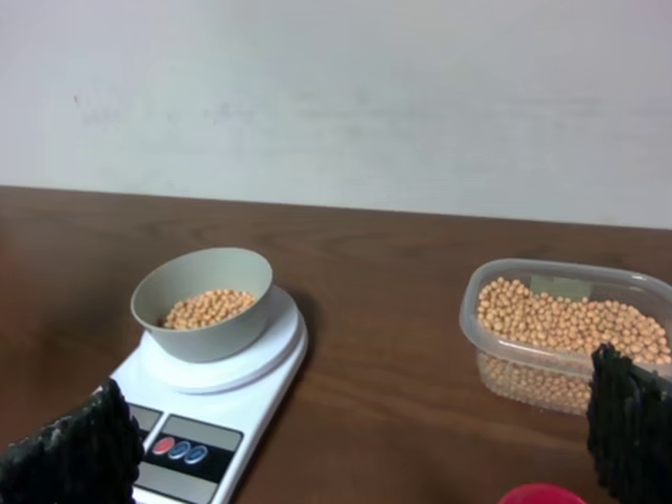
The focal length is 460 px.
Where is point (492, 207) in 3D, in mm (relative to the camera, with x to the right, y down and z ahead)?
(209, -59, 610)

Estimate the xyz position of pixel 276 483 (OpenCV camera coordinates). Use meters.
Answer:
(-0.042, 0.163, 0.325)

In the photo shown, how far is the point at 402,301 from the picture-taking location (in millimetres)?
485

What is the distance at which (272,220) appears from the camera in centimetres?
67.3

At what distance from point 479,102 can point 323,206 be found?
26.5 cm

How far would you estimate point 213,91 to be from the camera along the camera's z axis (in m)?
0.659

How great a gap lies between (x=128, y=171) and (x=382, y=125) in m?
0.458

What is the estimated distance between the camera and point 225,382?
36.5cm

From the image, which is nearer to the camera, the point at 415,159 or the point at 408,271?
the point at 408,271

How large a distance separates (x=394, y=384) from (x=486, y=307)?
10.1cm

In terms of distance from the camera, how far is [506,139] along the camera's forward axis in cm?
56.0

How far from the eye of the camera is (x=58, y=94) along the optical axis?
75.8cm

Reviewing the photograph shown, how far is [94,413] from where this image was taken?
86 mm

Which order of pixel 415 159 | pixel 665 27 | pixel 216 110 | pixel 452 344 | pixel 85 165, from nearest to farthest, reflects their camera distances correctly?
1. pixel 452 344
2. pixel 665 27
3. pixel 415 159
4. pixel 216 110
5. pixel 85 165

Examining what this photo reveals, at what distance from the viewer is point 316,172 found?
26.44 inches

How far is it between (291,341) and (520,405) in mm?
192

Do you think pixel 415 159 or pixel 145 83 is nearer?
pixel 415 159

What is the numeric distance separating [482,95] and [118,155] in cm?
59.0

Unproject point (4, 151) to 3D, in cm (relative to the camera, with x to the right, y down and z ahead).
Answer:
(-62.3, -19.0, 87.1)

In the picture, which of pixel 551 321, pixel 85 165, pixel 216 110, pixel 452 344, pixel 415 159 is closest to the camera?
pixel 551 321

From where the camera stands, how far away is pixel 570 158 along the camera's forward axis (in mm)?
546

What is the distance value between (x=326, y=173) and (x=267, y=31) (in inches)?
7.90

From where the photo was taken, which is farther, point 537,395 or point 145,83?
point 145,83
